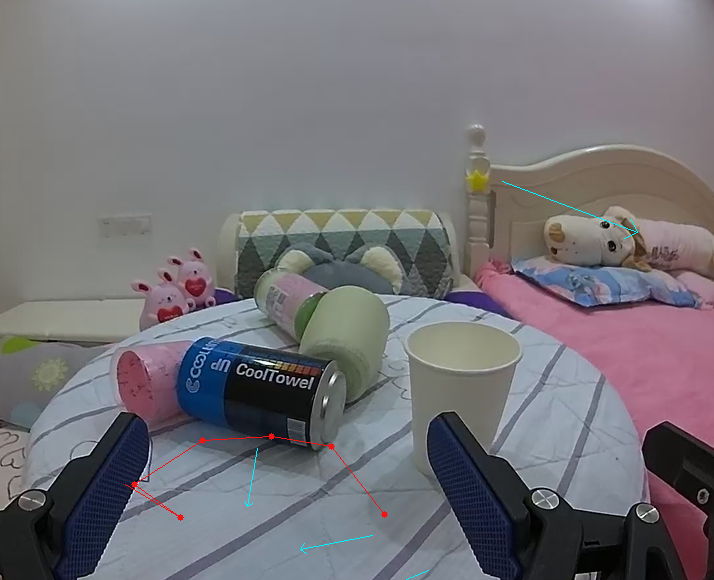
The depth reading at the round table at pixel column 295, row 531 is 18.4 centimetres.
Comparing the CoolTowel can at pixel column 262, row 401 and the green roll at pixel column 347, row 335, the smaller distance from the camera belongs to the CoolTowel can.
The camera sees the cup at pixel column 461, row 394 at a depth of 20.4 centimetres.
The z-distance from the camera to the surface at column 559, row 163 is 129.2 centimetres.
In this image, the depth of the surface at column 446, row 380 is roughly 20.4 centimetres.
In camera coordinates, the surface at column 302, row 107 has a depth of 124.8 centimetres.
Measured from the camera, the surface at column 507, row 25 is 117.7 centimetres away.
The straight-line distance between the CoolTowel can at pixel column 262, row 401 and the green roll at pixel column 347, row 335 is 9.5 centimetres.
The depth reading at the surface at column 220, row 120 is 124.7 centimetres.
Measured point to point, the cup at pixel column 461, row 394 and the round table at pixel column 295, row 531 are 11.4 centimetres apart.
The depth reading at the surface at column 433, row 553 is 17.1 centimetres.
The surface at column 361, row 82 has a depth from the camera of 123.2 centimetres.
